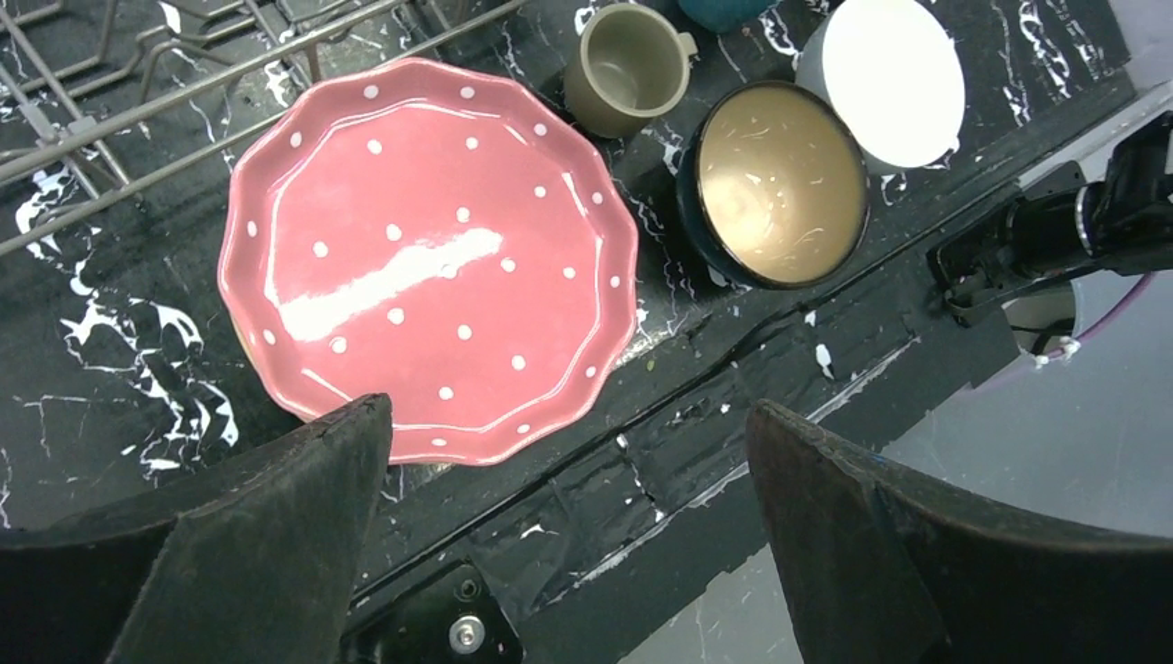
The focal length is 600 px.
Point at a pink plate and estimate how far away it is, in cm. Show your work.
Pixel: (428, 255)
Edge pixels: (222, 253), (634, 268)
Size in pixels = √((634 - 222)² + (268 - 253)²) = 412 px
Physical size ≈ 19.3 cm
Distance from the camera = focal length · physical size / size in pixels = 600 · 19.3 / 412 = 28.1 cm
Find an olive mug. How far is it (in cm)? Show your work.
Pixel: (632, 62)
Edge pixels: (574, 50), (681, 99)
Size in pixels = √((681 - 574)² + (99 - 50)²) = 118 px
Physical size ≈ 6.7 cm
Distance from the camera = focal length · physical size / size in pixels = 600 · 6.7 / 118 = 34.1 cm
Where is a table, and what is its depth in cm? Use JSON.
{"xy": [82, 347], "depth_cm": 28.6}
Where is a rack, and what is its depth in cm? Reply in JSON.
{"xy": [136, 115], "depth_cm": 26.1}
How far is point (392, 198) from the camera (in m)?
0.290
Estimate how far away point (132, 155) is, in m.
0.297
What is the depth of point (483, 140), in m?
0.310
